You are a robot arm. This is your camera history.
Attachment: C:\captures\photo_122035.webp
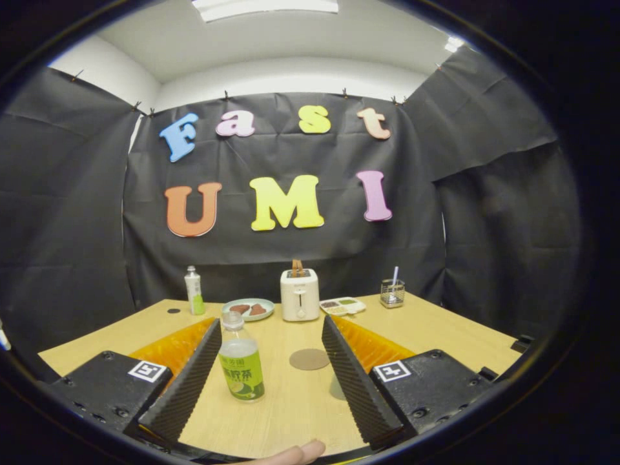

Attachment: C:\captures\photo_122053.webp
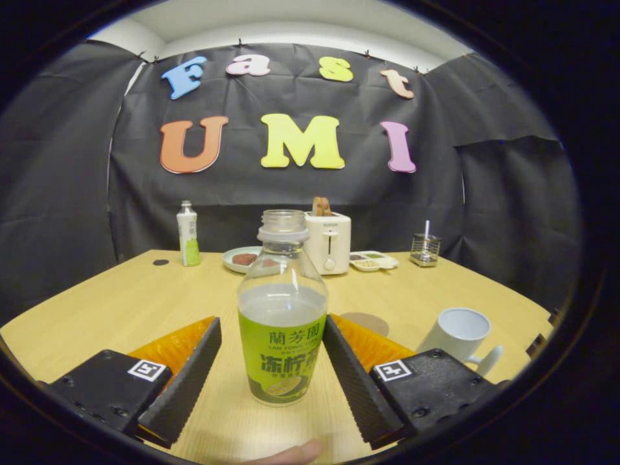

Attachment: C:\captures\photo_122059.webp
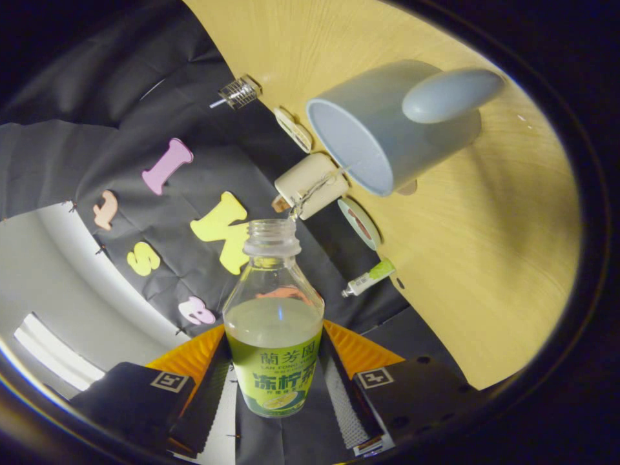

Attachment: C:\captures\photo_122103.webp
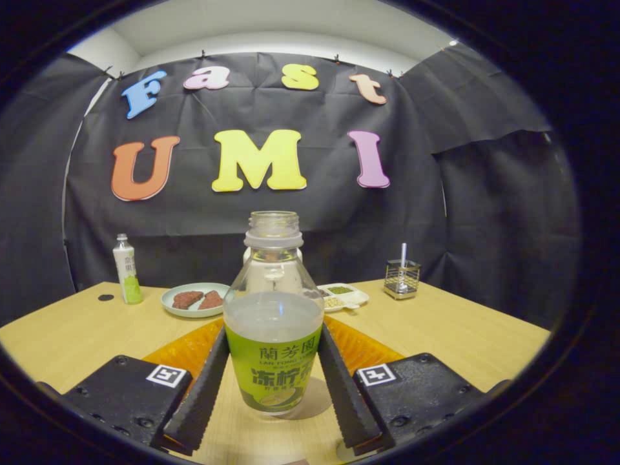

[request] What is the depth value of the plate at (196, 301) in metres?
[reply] 0.44
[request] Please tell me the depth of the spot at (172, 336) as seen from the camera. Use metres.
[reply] 0.27
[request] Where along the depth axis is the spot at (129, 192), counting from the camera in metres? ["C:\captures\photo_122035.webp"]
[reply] 0.76
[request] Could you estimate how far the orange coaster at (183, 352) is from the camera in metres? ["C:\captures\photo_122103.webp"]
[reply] 0.08
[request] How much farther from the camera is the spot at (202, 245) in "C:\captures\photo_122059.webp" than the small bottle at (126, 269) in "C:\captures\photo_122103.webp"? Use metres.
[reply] 0.46
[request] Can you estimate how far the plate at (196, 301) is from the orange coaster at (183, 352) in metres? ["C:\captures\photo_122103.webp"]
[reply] 0.44
